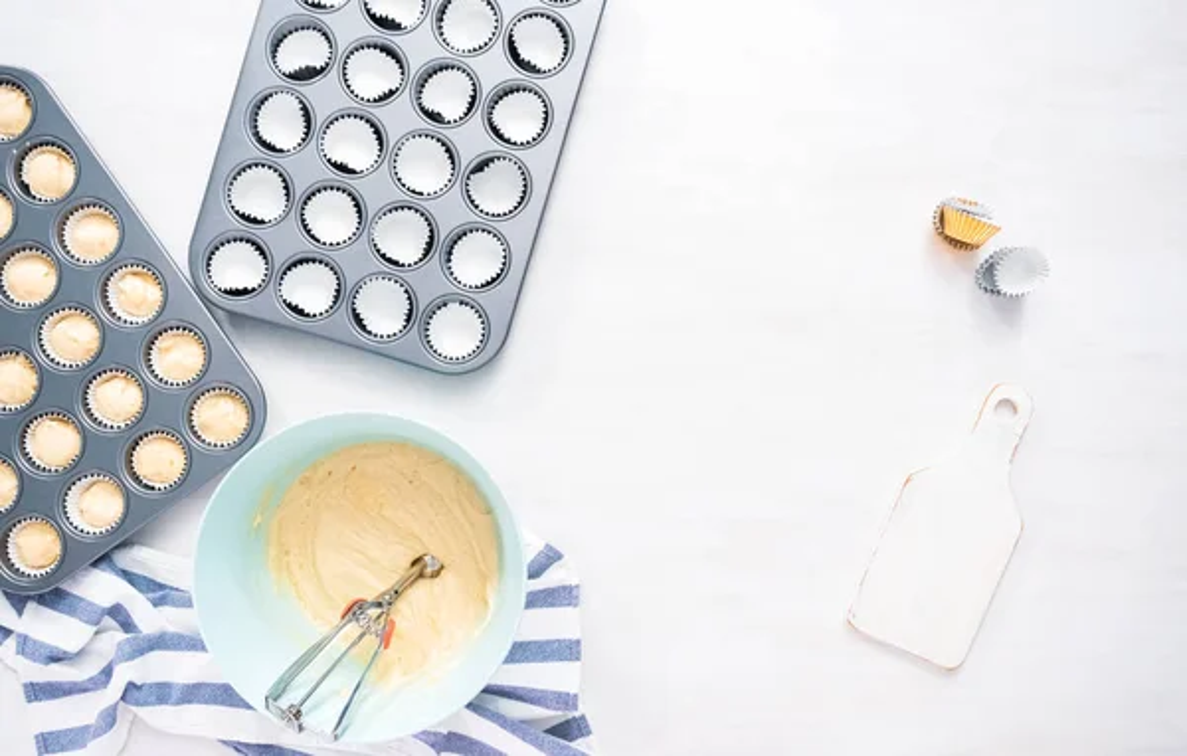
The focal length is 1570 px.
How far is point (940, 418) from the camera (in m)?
1.203
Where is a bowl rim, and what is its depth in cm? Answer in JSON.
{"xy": [452, 456], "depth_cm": 105.4}
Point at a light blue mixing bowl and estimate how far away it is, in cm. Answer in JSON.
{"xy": [277, 620], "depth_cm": 110.0}
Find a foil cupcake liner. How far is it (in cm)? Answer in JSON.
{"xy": [1011, 272], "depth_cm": 117.8}
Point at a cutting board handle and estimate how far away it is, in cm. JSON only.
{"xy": [1004, 422], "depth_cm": 119.7}
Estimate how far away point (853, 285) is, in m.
1.197
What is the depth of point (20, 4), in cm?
118.0
